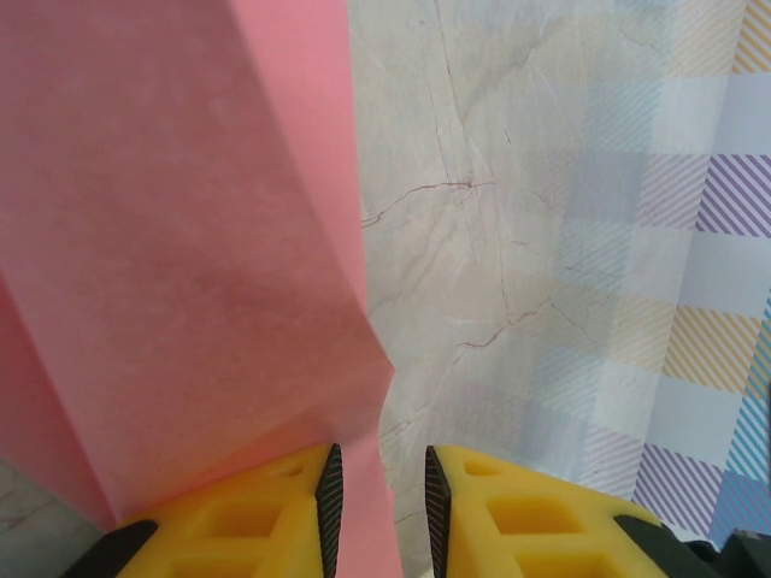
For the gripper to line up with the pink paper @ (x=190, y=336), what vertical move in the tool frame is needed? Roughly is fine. up by 4 cm
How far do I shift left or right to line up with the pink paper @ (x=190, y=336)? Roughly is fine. left by 3 cm
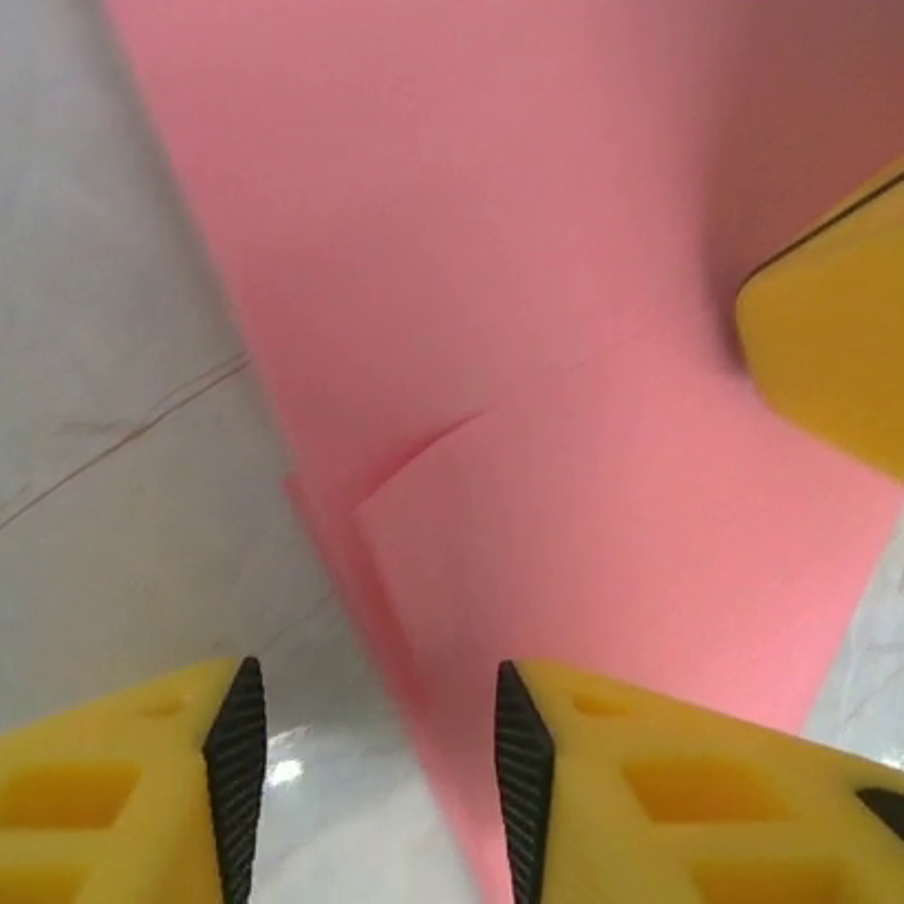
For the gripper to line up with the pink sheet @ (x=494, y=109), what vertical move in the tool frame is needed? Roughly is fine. up by 6 cm
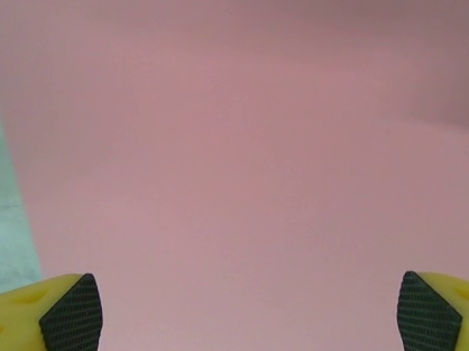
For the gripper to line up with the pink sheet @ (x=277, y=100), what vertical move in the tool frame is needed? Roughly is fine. up by 2 cm
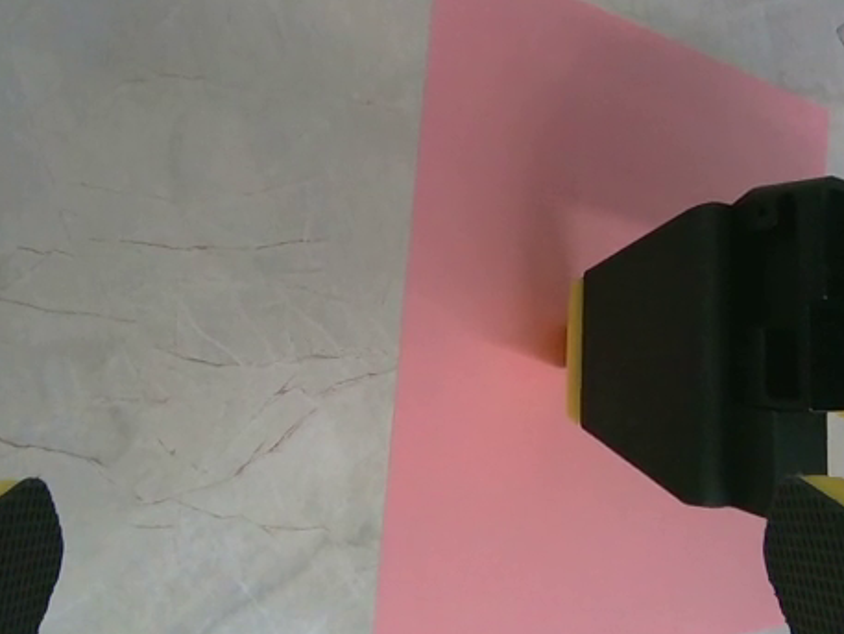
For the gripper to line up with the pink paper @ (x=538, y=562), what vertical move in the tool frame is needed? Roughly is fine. down by 9 cm
